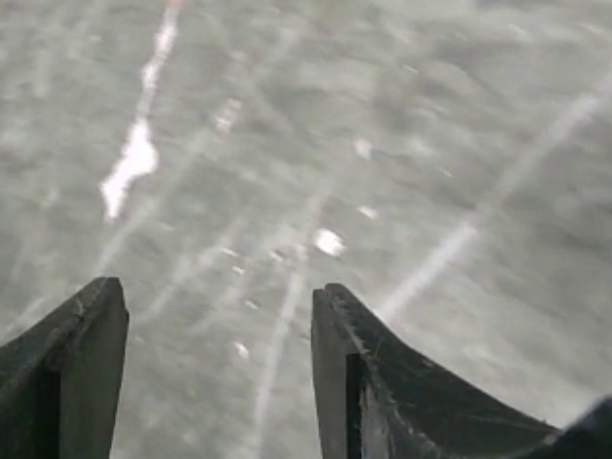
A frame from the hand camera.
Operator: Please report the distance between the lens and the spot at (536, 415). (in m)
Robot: 0.197 meters
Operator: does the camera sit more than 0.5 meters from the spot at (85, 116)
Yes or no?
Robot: no
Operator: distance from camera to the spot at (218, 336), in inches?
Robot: 9.7 inches
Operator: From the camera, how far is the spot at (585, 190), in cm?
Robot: 18.9 centimeters
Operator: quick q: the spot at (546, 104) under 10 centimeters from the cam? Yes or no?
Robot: no
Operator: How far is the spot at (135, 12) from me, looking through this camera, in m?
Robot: 0.261 meters
